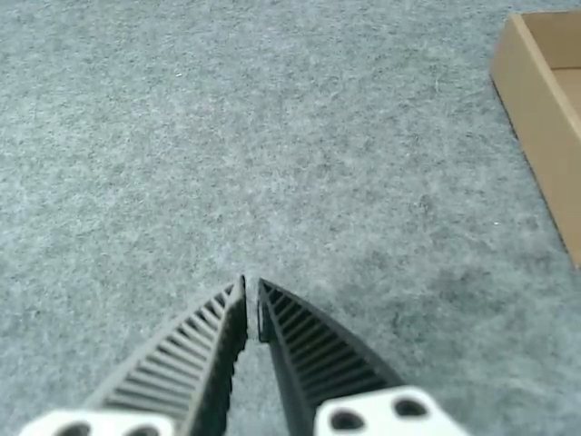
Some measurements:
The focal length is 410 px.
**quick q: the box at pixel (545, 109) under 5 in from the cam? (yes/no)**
No

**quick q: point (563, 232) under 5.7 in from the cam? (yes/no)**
No

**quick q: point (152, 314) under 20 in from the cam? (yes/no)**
Yes

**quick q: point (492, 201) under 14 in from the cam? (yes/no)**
Yes

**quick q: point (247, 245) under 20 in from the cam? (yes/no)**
Yes

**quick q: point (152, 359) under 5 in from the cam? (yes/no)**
Yes

